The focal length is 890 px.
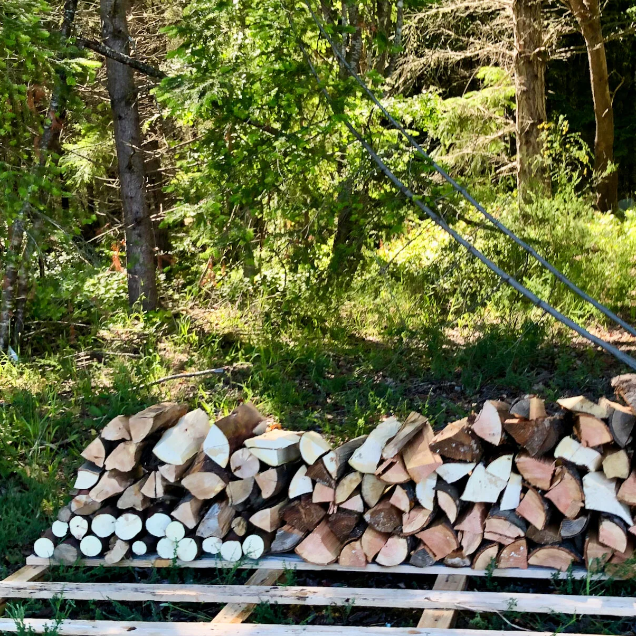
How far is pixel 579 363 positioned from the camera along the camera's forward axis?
244 inches

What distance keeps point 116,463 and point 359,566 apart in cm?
121

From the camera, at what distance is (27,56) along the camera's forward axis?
5.98m

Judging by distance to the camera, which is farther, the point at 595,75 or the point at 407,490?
the point at 595,75

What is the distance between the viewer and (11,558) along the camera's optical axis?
14.1ft

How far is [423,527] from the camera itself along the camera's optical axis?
381 cm

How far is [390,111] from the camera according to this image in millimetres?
7076

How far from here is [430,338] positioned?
694 cm

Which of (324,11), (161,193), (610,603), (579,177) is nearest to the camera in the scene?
(610,603)

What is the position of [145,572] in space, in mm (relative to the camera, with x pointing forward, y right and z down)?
(4180, -795, 1181)

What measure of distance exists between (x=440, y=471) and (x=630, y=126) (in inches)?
649

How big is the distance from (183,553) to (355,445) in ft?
3.00

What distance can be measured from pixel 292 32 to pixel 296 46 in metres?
0.15

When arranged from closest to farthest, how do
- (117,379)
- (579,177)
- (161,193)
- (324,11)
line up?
(117,379) < (324,11) < (161,193) < (579,177)

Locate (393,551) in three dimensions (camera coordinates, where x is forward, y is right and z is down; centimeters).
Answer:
(381, 32, 100)

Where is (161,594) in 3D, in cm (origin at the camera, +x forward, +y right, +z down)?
(374, -65, 115)

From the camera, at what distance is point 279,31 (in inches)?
257

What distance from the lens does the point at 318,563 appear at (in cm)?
388

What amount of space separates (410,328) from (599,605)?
13.5 ft

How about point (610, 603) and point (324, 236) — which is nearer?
point (610, 603)

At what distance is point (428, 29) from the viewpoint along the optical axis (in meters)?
12.6

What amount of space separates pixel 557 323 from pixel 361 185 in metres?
1.92

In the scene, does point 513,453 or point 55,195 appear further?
point 55,195
